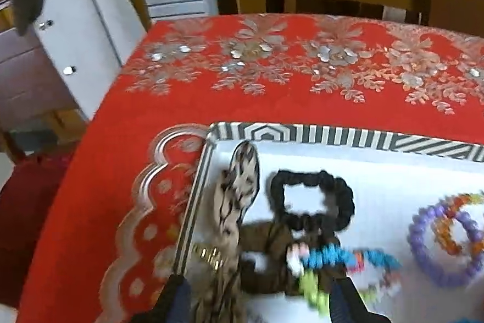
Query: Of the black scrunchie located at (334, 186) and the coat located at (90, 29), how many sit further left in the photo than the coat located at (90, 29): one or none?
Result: none
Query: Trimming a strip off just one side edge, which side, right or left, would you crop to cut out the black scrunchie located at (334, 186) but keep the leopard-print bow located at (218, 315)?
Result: right
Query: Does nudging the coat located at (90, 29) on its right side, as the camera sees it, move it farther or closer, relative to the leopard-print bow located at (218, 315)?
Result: farther
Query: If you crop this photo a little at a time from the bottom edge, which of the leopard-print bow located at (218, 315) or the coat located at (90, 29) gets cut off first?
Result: the leopard-print bow
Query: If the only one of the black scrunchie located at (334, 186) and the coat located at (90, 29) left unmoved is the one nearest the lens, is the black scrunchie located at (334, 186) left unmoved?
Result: yes
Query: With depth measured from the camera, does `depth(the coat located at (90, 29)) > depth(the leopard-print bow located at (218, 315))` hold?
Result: yes
